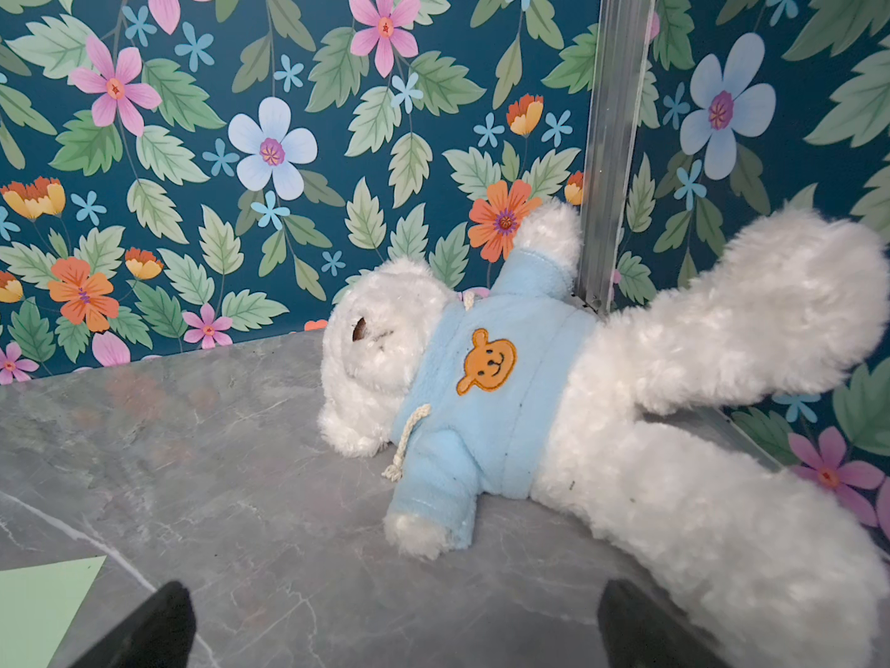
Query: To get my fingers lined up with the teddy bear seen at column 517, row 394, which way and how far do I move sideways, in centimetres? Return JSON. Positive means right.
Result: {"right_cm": 7}
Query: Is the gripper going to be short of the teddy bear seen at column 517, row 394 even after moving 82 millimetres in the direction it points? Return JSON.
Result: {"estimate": true}
